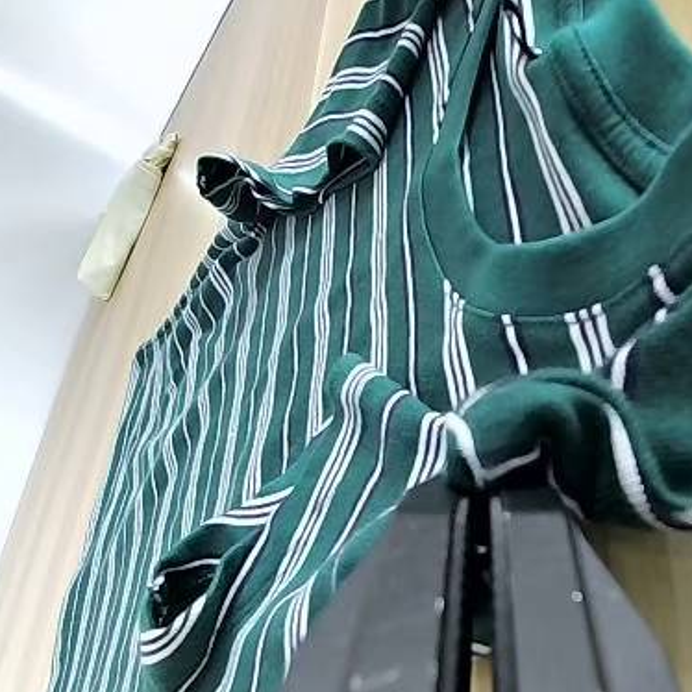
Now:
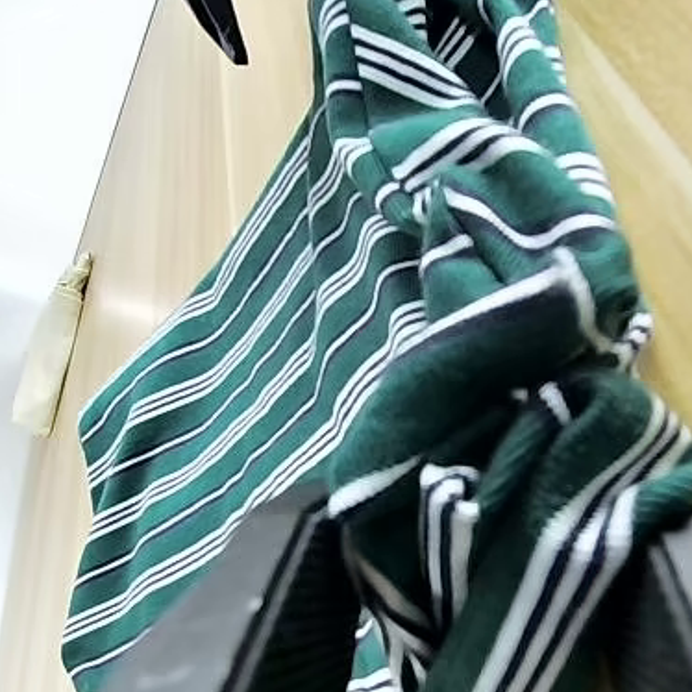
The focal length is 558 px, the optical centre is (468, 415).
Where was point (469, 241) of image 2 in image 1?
moved
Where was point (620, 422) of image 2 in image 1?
moved
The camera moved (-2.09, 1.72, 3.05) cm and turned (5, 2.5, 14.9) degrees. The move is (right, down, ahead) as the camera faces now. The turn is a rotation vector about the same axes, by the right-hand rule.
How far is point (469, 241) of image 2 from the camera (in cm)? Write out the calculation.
Match in image 1: it moved, so can't triangulate
Depth ≈ 11.3 cm
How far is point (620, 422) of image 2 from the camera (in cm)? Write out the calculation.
Match in image 1: it moved, so can't triangulate
Depth ≈ 7.5 cm
